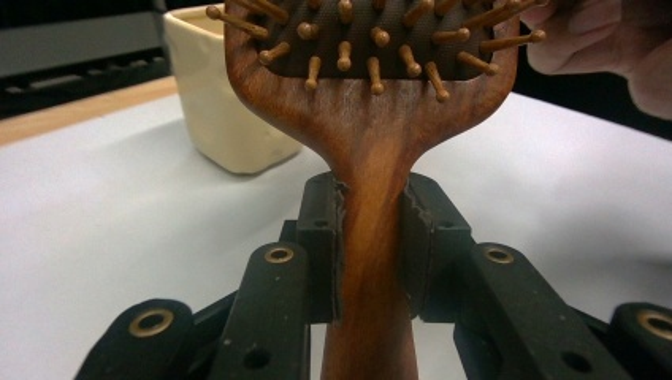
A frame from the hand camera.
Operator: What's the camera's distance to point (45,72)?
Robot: Around 1.360 metres.
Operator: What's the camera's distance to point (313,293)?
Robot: Around 0.074 metres.
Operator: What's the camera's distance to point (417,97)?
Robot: Around 0.086 metres.
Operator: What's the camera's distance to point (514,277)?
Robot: Around 0.063 metres.
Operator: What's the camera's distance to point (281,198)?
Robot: Around 0.267 metres.
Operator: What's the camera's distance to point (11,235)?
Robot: Around 0.221 metres.
